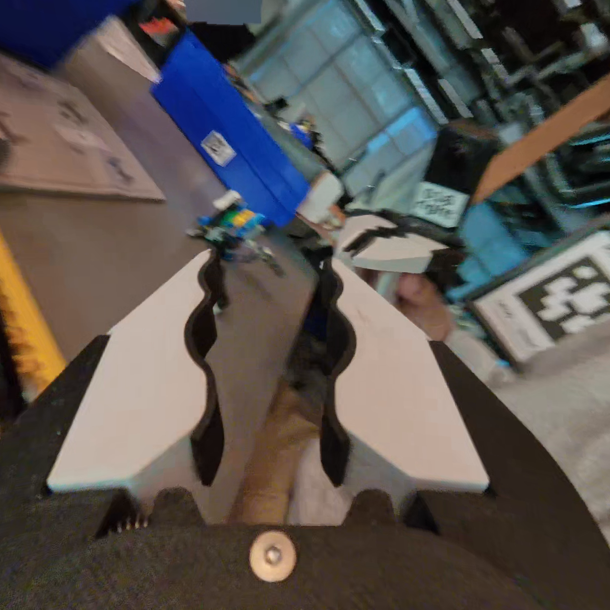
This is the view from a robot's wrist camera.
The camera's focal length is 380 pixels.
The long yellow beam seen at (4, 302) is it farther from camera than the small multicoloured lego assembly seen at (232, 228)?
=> No.
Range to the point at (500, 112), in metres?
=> ~4.33 m.
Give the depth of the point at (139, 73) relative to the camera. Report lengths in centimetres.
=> ~57 cm.
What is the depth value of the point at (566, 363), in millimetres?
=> ~313 mm.
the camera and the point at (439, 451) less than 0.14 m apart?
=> Yes.
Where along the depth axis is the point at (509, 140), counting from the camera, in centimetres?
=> ~398 cm.
